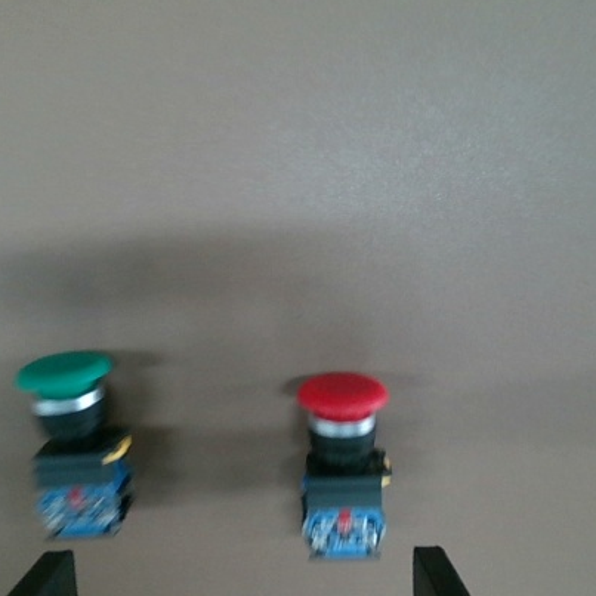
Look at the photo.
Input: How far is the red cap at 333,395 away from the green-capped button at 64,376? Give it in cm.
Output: around 11.6 cm
